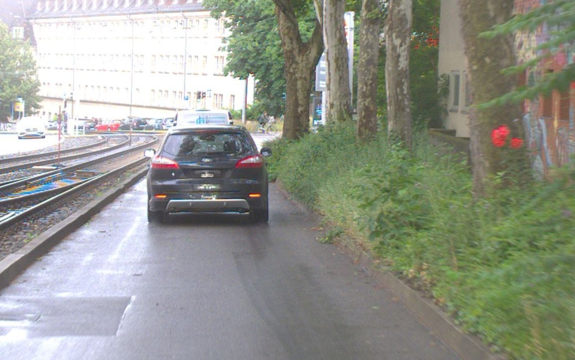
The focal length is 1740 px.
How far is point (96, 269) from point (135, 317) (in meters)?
4.03

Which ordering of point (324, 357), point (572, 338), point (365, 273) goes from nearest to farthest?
point (572, 338)
point (324, 357)
point (365, 273)

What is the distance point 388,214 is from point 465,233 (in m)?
3.82

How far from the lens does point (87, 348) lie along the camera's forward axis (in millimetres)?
11067

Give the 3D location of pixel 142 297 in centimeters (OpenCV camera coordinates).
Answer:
(-119, 96, 1433)

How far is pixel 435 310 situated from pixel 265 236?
8995mm

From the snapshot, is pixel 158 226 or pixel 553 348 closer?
pixel 553 348

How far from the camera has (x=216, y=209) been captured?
25614 millimetres

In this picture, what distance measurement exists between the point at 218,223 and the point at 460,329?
42.6ft

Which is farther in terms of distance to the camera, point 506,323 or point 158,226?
point 158,226

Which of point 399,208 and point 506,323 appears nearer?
point 506,323

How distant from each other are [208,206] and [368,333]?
13.8m

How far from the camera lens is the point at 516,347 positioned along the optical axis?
1041cm

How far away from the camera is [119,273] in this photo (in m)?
16.6

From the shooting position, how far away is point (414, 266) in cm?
1586

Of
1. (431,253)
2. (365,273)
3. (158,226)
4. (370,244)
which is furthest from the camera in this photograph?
(158,226)

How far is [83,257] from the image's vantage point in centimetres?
1848

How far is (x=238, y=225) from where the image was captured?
2462cm

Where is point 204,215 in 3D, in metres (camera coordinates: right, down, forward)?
(-1.30, 0.54, 27.04)

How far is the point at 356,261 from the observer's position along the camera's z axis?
713 inches

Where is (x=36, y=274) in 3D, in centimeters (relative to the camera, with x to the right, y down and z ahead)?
(-237, 88, 1638)

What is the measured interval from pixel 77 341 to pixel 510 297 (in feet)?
9.36

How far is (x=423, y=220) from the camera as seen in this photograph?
1706 cm
